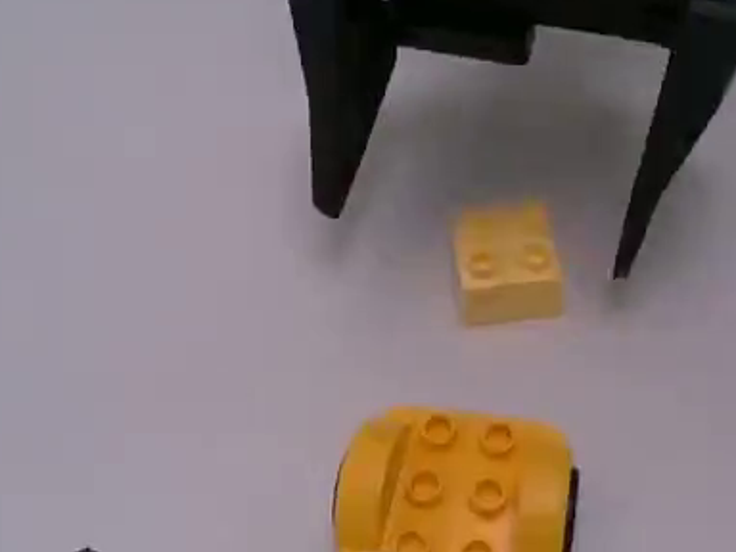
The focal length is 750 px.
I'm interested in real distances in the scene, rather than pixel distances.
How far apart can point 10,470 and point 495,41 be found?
0.205 meters

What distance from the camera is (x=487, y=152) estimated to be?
30.0 cm

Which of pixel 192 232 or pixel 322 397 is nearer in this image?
pixel 322 397

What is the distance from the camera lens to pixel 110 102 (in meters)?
0.361

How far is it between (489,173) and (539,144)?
0.026m

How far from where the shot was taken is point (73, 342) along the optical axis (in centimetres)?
26.8

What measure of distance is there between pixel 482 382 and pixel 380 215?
0.084 metres

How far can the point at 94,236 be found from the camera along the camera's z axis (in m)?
0.301

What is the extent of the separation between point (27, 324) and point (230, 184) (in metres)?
0.089

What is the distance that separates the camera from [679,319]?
9.17 inches

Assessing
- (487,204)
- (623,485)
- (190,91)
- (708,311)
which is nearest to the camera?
(623,485)

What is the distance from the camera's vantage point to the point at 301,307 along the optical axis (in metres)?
0.262

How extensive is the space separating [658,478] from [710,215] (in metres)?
0.109

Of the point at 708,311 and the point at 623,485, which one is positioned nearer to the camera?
the point at 623,485

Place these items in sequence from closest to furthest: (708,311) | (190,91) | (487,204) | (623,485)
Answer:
(623,485) → (708,311) → (487,204) → (190,91)

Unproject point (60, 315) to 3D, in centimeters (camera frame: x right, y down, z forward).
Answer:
(-10.6, 1.4, 27.7)

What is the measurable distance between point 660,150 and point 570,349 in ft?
0.222

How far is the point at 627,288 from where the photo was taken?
24.4 centimetres

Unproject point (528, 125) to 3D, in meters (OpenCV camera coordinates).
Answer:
(0.066, -0.062, 0.308)

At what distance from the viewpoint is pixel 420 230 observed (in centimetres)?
27.7

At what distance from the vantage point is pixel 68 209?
0.314 meters

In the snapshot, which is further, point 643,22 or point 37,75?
point 37,75

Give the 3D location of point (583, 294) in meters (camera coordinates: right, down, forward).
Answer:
(0.073, 0.006, 0.246)
